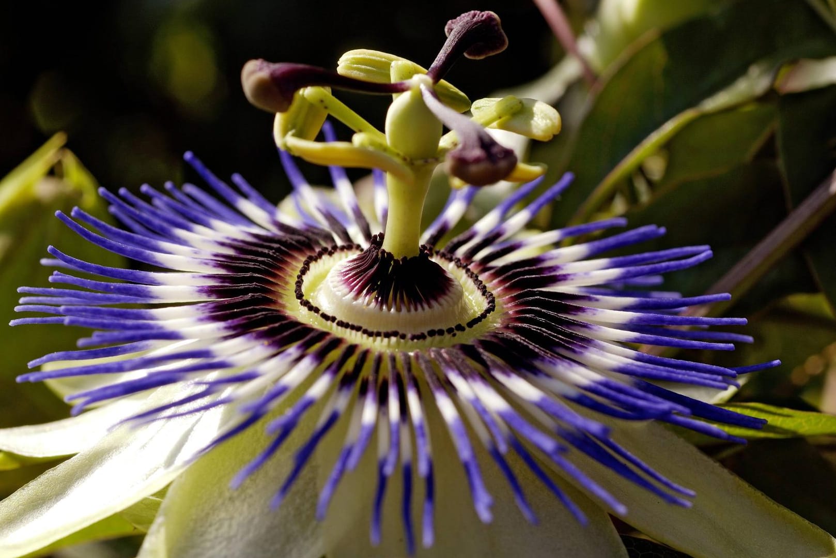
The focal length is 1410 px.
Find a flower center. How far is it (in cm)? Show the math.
Location: (393, 297)
Opposite edges: (297, 285), (494, 308)
Apparent size = √((494 − 297)² + (308 − 285)²) = 198 px
Actual size ≈ 1.8 cm
Distance = focal length × actual size ÷ apparent size = 1410 × 1.8 ÷ 198 = 12.8 cm
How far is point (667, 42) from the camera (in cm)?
15.9
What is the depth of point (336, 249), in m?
0.139
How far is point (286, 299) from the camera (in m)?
0.130
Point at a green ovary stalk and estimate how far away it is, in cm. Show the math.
Location: (421, 161)
Opposite edges: (403, 256), (420, 75)
Apparent size = √((420 − 403)² + (256 − 75)²) = 182 px
Actual size ≈ 1.5 cm
Distance = focal length × actual size ÷ apparent size = 1410 × 1.5 ÷ 182 = 11.6 cm
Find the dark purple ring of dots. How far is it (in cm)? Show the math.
Location: (395, 262)
Opposite edges: (296, 276), (495, 303)
Apparent size = √((495 − 296)² + (303 − 276)²) = 201 px
Actual size ≈ 1.8 cm
Distance = focal length × actual size ÷ apparent size = 1410 × 1.8 ÷ 201 = 12.6 cm
